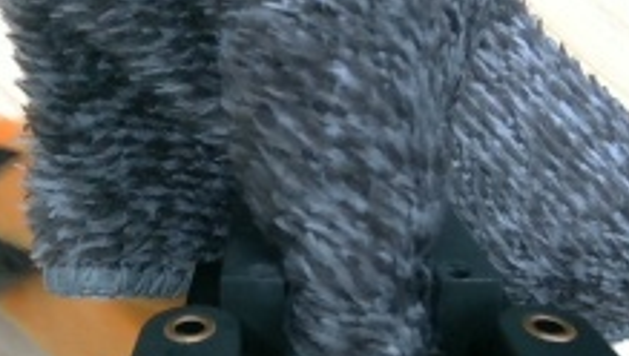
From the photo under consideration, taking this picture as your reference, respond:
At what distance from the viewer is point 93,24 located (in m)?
0.09

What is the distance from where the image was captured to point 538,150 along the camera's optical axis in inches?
4.45

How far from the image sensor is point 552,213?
0.12 meters

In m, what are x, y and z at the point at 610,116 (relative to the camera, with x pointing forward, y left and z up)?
(0.112, -0.051, 0.011)

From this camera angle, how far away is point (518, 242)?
11.6 cm

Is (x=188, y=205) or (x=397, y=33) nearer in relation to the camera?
(x=397, y=33)

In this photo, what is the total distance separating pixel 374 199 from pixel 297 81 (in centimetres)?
1.7

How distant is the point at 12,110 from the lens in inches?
8.11

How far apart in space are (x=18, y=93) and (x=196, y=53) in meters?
0.15

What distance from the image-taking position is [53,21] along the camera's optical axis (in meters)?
0.09

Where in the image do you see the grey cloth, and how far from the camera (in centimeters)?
(291, 30), 7.4 centimeters

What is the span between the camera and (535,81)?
0.366 ft

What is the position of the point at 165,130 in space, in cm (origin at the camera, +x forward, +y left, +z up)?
(9.6, 2.3, 0.7)

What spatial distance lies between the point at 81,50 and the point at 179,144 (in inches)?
0.80

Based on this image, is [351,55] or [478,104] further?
[478,104]

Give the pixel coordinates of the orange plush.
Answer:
(90, 343)

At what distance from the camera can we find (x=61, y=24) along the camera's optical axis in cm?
8.5
